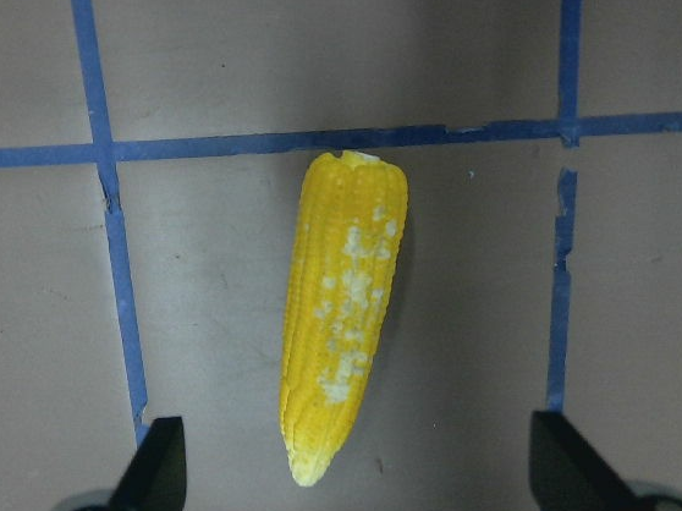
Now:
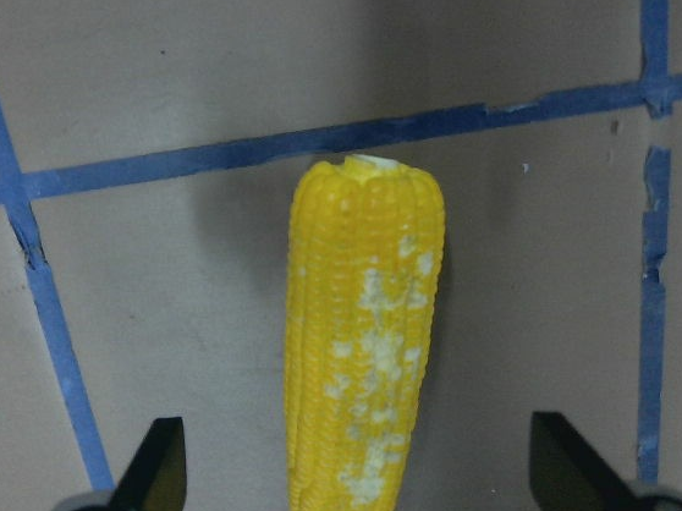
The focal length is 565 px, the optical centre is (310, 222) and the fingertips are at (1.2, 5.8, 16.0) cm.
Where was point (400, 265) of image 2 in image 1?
[373, 226]
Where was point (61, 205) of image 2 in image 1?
[137, 168]
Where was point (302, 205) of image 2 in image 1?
[311, 181]
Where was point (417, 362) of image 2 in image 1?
[380, 300]
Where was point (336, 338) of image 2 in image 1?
[325, 274]
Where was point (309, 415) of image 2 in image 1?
[301, 331]
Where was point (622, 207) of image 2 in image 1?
[540, 210]
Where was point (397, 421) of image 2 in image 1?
[363, 342]
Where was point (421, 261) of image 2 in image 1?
[388, 226]
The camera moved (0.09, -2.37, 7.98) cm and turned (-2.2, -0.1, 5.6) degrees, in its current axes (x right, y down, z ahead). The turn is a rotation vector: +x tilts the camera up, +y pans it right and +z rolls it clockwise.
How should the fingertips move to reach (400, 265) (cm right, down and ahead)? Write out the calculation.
In image 1: (373, 226)
Lens distortion: small
Corrected for the turn = (373, 226) rotated by (2.2, 0.1, -5.6) degrees = (373, 198)
Parallax in y = 198 - 265 = -67 px
Pixels from centre = 198 - 222 = -24 px
Depth = (focal length × move down - pixels from centre × move ahead) / parallax = (565 × (-2.37) - (-24) × 7.98) / (-67) = (-1339.05 - (-191.52)) / (-67) = -1147.53 / (-67) = 17.1 cm
Right of the camera = (x - centre x) × depth / focal length = (400 - 310) × 17.1 / 565 = 2.7 cm
Down from the camera = (y - centre y) × depth / focal length = (265 - 222) × 17.1 / 565 = 1.3 cm
Offset = (right, down, depth) - fingertips = (2.7, 1.3, 17.1) - (1.2, 5.8, 16.0) = (1.5, -4.5, 1.1) cm
Would the fingertips close on that exact spot? no
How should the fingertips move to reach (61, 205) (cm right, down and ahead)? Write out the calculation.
In image 1: (137, 168)
Lens distortion: small
Corrected for the turn = (137, 168) rotated by (2.2, 0.1, -5.6) degrees = (132, 163)
Parallax in x = 132 - 61 = 71 px
Pixels from centre = 132 - 310 = -178 px
Depth = (focal length × move right - pixels from centre × move ahead) / parallax = (565 × 0.09 - (-178) × 7.98) / 71 = (50.85 - (-1420.44)) / 71 = 1471.29 / 71 = 20.7 cm
Right of the camera = (x - centre x) × depth / focal length = (61 - 310) × 20.7 / 565 = -9.1 cm
Down from the camera = (y - centre y) × depth / focal length = (205 - 222) × 20.7 / 565 = -0.6 cm
Offset = (right, down, depth) - fingertips = (-9.1, -0.6, 20.7) - (1.2, 5.8, 16.0) = (-10.3, -6.4, 4.7) cm
Would the fingertips close on that exact spot? no
